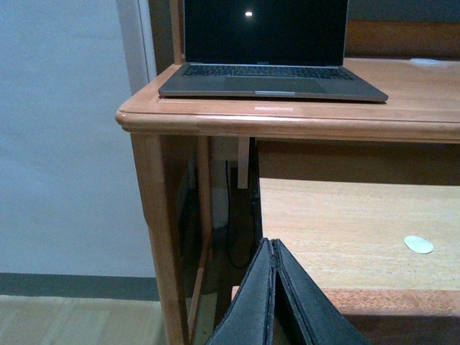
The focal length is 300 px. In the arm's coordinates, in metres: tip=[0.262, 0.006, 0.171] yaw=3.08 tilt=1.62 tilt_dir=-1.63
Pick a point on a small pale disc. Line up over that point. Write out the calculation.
Small pale disc: at (417, 243)
Spot straight below the gripper: below the picture
Offset right in the picture ≈ 0.161 m
Offset up in the picture ≈ 0.146 m
Picture right, in the arm's axes = (cos(yaw), sin(yaw)) = (cos(3.08), sin(3.08)) = (-0.998, 0.062)
Picture up, in the arm's axes = (-sin(yaw), cos(yaw)) = (-0.062, -0.998)
Move = offset right × picture right + offset up × picture up = 0.161 × (-0.998, 0.062) + 0.146 × (-0.062, -0.998) = (-0.170, -0.136) m
Goal = tip + move = (0.262, 0.006) + (-0.170, -0.136) = (0.092, -0.130) m
Length of the move = √((-0.170)² + (-0.136)²) = 0.218 m
Lined up before moving (within 0.02 m)? 0.218 ≥ 0.02, so no
